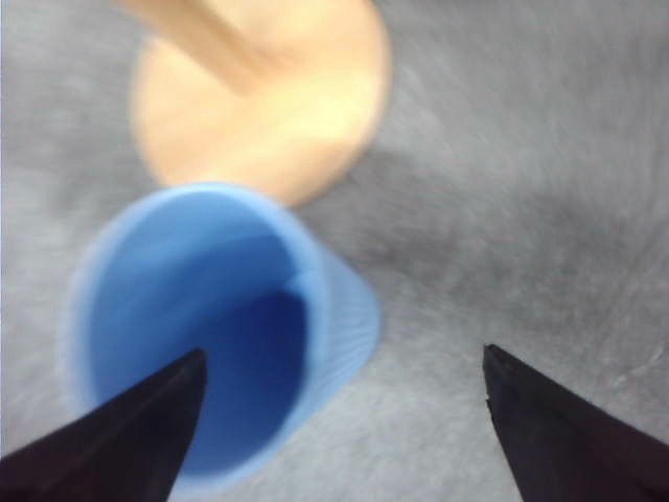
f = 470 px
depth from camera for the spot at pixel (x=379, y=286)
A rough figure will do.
23cm
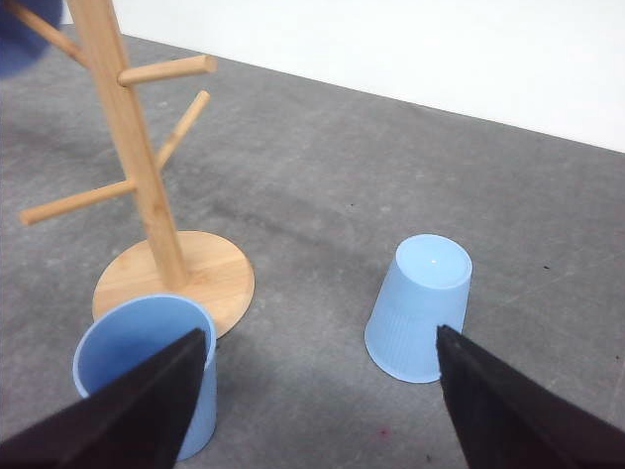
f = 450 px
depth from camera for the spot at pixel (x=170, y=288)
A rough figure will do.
42cm
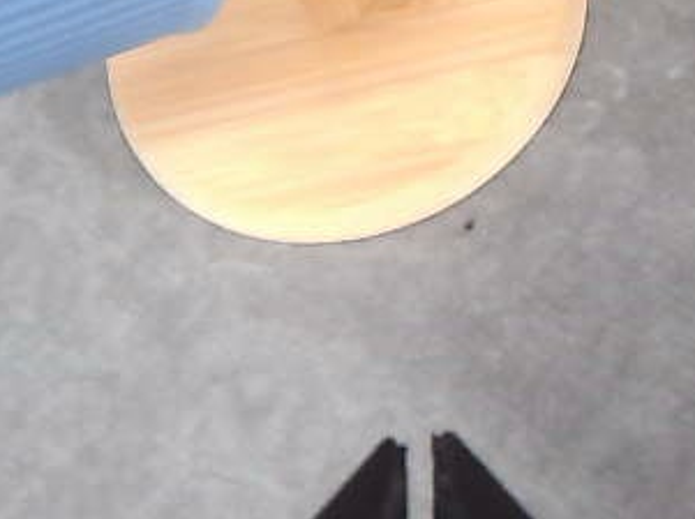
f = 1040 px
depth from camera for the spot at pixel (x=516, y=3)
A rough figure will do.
29cm
